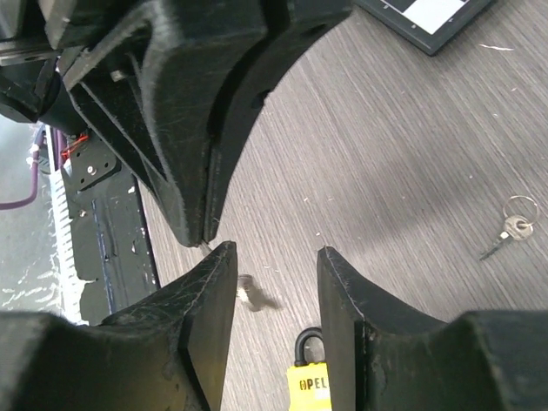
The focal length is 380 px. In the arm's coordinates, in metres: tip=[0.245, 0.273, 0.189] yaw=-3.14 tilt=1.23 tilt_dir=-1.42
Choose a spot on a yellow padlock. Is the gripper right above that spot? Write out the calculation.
Yellow padlock: at (308, 400)
Going straight down, the gripper lands at: (361, 294)
Gap right in the picture ≈ -0.038 m
Gap up in the picture ≈ -0.078 m
Picture right, in the arm's axes = (cos(yaw), sin(yaw)) = (cos(-3.14), sin(-3.14)) = (-1.000, -0.002)
Picture up, in the arm's axes = (-sin(yaw), cos(yaw)) = (0.002, -1.000)
Move = gap right · picture right + gap up · picture up = -0.038 · (-1.000, -0.002) + (-0.078) · (0.002, -1.000) = (0.038, 0.078) m
Goal = tip + move = (0.245, 0.273) + (0.038, 0.078) = (0.283, 0.351) m
Length of the move = √(0.038² + 0.078²) = 0.087 m
Lined up (within 0.02 m)? 0.087 ≥ 0.02, so no
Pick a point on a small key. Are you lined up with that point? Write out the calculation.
Small key: at (518, 230)
Going straight down, the gripper lands at: (361, 294)
Gap right in the picture ≈ 0.118 m
Gap up in the picture ≈ 0.041 m
Picture right, in the arm's axes = (cos(yaw), sin(yaw)) = (cos(-3.14), sin(-3.14)) = (-1.000, -0.002)
Picture up, in the arm's axes = (-sin(yaw), cos(yaw)) = (0.002, -1.000)
Move = gap right · picture right + gap up · picture up = 0.118 · (-1.000, -0.002) + 0.041 · (0.002, -1.000) = (-0.118, -0.041) m
Goal = tip + move = (0.245, 0.273) + (-0.118, -0.041) = (0.127, 0.232) m
Length of the move = √((-0.118)² + (-0.041)²) = 0.125 m
Lined up (within 0.02 m)? 0.125 ≥ 0.02, so no
